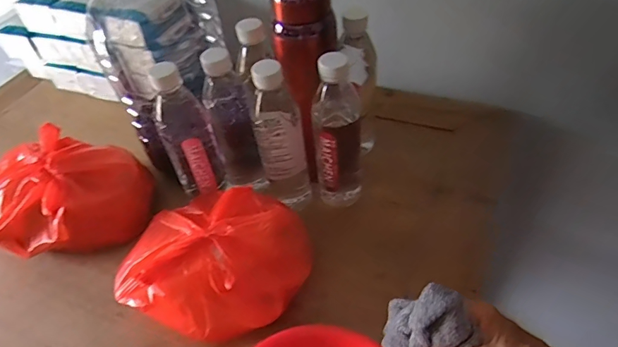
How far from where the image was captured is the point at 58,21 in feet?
2.433

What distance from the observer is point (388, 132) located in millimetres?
746

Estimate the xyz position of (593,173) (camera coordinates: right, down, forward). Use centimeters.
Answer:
(55.3, -0.1, 84.0)

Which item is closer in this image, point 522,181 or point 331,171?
point 331,171

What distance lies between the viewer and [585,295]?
1128 millimetres

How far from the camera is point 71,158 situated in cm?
56.5

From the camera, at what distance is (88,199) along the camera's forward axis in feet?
1.789

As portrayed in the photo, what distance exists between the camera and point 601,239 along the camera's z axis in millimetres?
999

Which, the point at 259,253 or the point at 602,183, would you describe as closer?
the point at 259,253

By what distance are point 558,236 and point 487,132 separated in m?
0.400

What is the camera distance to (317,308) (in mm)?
521

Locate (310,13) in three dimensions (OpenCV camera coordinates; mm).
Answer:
(2, -174, 471)

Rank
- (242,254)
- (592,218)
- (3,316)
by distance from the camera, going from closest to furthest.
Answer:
(242,254), (3,316), (592,218)

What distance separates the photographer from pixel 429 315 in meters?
0.365

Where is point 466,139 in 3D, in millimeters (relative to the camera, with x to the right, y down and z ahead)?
(316, -67, 868)

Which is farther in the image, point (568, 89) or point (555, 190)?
point (555, 190)

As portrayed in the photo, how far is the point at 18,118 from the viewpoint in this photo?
2.714 ft

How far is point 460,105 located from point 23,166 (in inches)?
26.07

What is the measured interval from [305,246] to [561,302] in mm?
982

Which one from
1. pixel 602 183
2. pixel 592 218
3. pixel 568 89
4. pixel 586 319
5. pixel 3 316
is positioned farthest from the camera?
pixel 586 319

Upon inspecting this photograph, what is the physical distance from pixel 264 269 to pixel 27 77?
0.755 metres

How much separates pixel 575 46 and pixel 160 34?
2.177 ft

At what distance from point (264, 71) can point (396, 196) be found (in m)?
0.259
